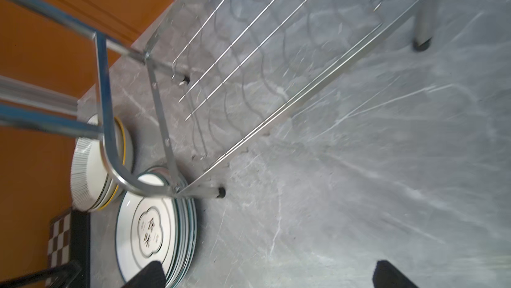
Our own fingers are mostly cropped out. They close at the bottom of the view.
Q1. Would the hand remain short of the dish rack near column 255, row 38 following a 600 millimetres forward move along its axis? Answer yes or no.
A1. no

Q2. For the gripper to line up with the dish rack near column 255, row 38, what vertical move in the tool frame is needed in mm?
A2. up by 95 millimetres

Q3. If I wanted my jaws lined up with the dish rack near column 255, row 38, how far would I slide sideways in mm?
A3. left by 31 millimetres

